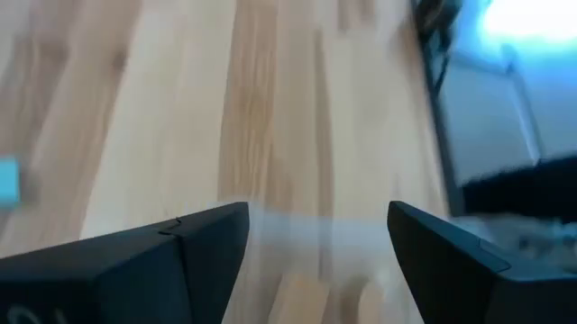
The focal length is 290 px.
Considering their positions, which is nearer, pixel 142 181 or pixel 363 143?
pixel 142 181

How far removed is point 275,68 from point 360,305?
23.6cm

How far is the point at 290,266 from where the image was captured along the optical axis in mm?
239

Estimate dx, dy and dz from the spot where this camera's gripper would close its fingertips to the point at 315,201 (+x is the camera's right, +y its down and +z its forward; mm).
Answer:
(11, 14, 155)

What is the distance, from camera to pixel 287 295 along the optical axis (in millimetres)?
218

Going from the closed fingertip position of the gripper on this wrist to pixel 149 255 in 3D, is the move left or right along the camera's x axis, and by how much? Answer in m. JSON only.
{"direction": "left", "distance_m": 0.036}

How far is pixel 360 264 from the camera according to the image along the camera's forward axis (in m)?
0.26

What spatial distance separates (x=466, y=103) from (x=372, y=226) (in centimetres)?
22.2

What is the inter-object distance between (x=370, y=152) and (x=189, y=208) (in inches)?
7.20

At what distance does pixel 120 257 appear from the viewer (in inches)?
1.84

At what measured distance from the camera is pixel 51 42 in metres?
0.24

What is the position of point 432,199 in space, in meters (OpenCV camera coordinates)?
(0.147, 0.036, 0.304)

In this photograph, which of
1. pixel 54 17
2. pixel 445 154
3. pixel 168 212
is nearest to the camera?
pixel 168 212

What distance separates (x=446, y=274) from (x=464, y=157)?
31.3cm

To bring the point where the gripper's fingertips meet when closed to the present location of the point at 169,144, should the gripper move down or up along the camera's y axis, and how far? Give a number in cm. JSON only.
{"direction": "up", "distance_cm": 3.6}

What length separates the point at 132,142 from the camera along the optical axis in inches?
9.22

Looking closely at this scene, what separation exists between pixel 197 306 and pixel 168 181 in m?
0.19

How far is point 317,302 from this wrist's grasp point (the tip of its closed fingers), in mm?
144

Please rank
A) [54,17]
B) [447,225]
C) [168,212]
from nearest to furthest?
1. [447,225]
2. [168,212]
3. [54,17]

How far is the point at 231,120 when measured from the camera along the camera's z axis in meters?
0.27

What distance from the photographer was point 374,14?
37.5 centimetres

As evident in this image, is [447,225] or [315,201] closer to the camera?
[447,225]

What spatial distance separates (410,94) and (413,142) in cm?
6.5

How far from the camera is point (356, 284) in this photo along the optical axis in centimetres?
24.9

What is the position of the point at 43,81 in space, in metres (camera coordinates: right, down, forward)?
(-0.196, -0.066, 0.229)

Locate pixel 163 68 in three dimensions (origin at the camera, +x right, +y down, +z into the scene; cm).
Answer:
(-11.6, -8.7, 26.3)
